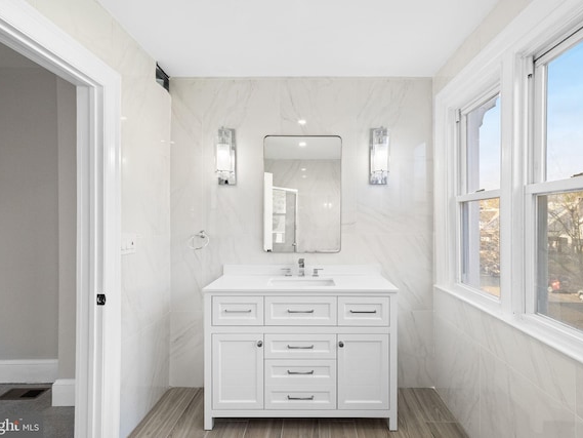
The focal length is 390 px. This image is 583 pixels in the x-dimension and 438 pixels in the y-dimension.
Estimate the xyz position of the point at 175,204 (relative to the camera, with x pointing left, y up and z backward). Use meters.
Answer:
(0.88, 0.11, -3.02)

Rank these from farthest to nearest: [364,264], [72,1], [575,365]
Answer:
[364,264] → [72,1] → [575,365]

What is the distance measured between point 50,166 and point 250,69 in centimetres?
175

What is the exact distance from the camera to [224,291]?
7.88ft

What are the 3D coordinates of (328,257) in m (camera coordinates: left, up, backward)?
(-0.28, -0.30, -3.00)

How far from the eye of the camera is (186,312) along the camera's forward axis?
302 centimetres

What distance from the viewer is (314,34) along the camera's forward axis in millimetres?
2324

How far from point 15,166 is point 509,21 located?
137 inches

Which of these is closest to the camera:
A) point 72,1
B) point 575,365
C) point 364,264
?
point 575,365

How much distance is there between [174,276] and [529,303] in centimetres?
234

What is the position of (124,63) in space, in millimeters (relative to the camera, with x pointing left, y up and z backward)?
(971, 906, -2312)

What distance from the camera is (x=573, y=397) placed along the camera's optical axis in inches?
55.1

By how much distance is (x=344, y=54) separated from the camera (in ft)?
8.54

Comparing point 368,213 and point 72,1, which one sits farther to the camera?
point 368,213

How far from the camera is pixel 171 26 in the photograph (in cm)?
227

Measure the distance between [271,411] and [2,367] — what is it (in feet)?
7.39

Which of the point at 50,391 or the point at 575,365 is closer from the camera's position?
the point at 575,365

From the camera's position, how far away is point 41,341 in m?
3.14

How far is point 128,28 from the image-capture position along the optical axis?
90.6 inches

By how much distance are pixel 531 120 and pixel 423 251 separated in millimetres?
1366

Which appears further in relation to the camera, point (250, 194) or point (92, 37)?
point (250, 194)

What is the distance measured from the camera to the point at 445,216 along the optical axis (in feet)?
9.08

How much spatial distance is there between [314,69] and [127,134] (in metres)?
1.36
